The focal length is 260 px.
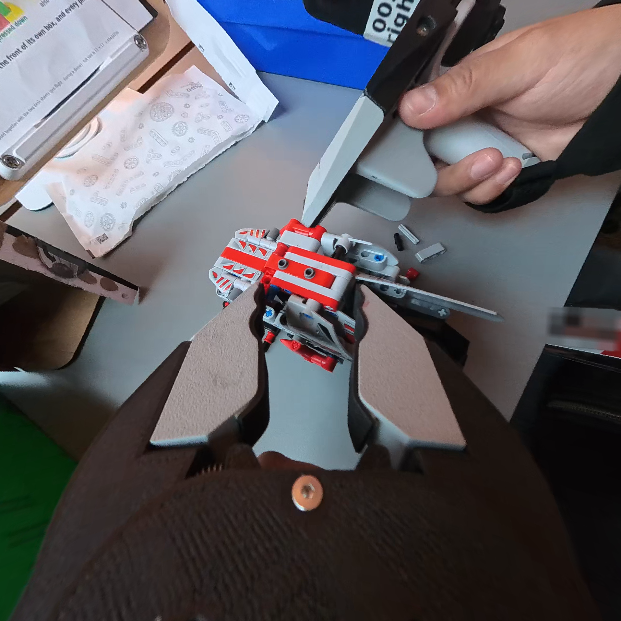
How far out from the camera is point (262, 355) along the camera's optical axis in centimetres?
8.8

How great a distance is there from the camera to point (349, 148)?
130 millimetres

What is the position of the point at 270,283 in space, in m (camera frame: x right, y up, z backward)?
(-0.021, 0.014, -0.135)

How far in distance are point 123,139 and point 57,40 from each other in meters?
0.09

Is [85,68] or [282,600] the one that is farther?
[85,68]

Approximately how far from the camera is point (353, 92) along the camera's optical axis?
12.37 inches

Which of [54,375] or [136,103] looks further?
[136,103]

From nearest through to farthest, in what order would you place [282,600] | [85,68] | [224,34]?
[282,600]
[85,68]
[224,34]

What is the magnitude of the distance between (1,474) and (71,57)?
381mm

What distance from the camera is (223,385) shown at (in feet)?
0.25

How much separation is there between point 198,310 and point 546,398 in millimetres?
335

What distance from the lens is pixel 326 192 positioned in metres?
0.14

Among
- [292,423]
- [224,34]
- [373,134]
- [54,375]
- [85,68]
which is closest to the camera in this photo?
[373,134]

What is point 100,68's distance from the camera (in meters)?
0.28

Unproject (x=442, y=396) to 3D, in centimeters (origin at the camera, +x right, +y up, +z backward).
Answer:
(3.7, -2.4, -7.3)

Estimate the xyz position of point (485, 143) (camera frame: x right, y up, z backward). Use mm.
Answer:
(106, 102, -159)

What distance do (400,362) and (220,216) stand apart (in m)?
0.26

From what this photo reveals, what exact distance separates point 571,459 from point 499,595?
9.50 inches

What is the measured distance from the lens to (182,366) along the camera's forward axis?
0.270ft

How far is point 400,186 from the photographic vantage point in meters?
0.14

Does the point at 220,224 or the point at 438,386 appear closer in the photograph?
the point at 438,386

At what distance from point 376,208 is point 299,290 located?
0.279 feet

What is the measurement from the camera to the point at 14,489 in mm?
155
